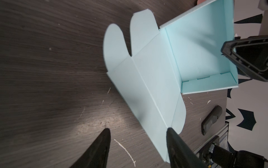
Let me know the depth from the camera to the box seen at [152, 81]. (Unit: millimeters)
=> The box seen at [152, 81] sits about 152 mm away.
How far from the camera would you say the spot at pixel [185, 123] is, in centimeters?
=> Around 28.4 cm.
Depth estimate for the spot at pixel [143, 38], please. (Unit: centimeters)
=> Maybe 14.6 cm.
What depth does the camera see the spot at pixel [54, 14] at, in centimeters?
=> Maybe 10.3 cm.
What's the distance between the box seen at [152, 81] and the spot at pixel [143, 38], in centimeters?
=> Roughly 6.4 cm in a straight line.
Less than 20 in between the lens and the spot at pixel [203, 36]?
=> yes
